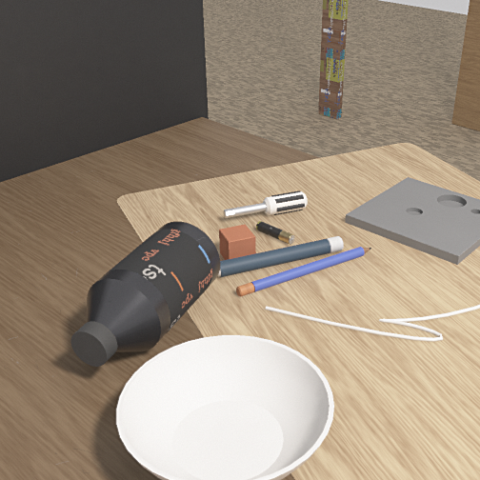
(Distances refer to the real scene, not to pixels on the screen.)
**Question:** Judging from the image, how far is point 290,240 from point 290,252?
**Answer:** 36 millimeters

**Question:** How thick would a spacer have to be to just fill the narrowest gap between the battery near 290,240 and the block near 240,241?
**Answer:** 31 millimeters

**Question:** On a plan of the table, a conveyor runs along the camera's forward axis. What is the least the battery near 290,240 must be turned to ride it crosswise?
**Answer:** 43°

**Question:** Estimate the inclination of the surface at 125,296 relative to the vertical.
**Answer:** 49°

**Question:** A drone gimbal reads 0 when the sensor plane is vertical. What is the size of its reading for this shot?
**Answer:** 29°

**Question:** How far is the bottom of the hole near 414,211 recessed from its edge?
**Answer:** 4 millimeters

